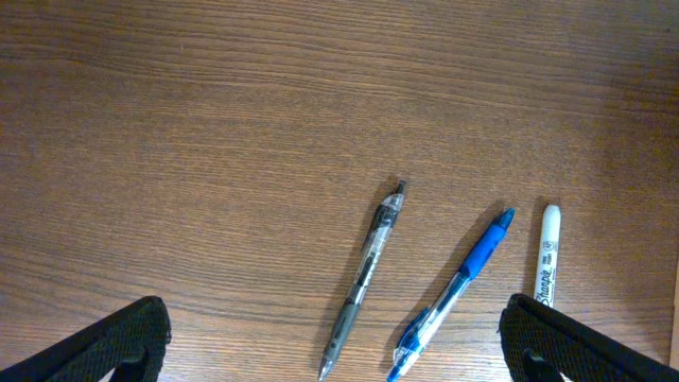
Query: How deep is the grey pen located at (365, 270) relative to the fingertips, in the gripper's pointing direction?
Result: 4.4 in
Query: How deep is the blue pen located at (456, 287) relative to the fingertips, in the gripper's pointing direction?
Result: 4.3 in
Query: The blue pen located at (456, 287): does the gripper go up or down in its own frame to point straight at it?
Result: down
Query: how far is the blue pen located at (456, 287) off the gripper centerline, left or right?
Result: right: 3.1 in
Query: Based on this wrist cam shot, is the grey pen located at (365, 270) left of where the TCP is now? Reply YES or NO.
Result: NO
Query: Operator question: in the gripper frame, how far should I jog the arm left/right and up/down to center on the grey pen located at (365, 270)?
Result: right: 0.7 in and down: 3.0 in
